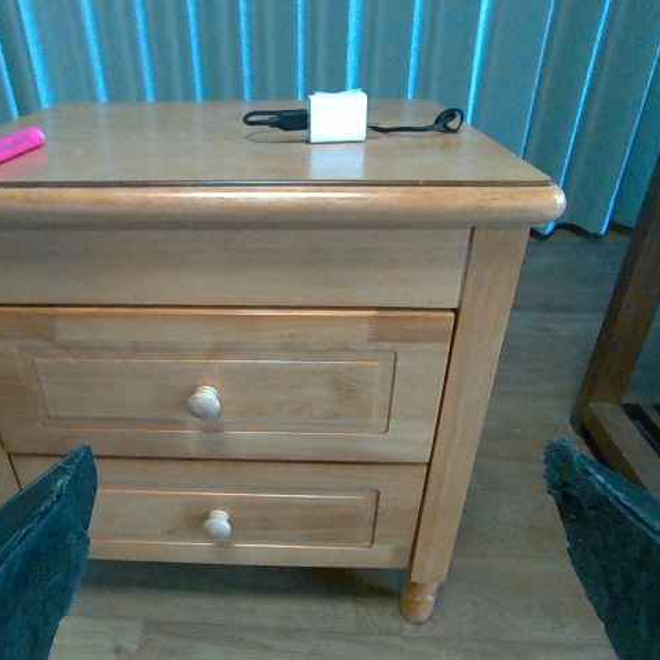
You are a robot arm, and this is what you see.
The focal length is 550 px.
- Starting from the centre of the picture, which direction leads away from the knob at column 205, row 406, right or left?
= right
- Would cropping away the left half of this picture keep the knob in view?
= no
